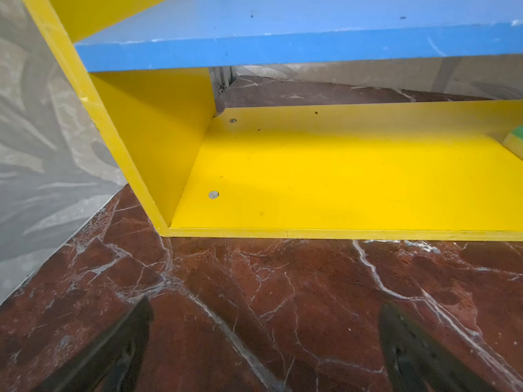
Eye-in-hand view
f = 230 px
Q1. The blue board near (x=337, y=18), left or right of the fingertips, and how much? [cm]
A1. 3.8 centimeters right.

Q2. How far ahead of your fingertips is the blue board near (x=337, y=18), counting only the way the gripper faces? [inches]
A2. 2.8 inches.

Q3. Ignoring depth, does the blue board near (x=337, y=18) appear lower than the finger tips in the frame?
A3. No.

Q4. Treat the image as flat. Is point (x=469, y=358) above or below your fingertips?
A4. Below.

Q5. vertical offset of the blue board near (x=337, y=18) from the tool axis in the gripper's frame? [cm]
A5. 10.4 centimeters up.

